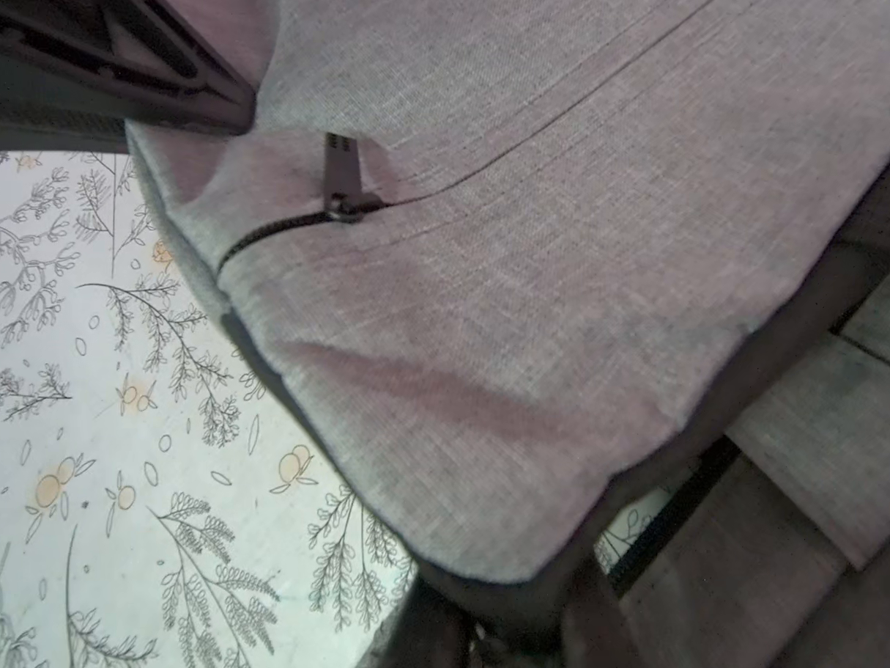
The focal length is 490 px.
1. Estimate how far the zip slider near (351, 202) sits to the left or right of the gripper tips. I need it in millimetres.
I'd say 34 mm left.
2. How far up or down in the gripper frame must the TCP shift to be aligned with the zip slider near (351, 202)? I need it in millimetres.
Shift 51 mm up.
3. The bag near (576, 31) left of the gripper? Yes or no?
no
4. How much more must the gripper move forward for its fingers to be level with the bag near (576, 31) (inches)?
Approx. 3.2 in.
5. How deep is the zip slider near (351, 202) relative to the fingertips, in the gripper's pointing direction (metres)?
About 0.037 m along the axis.
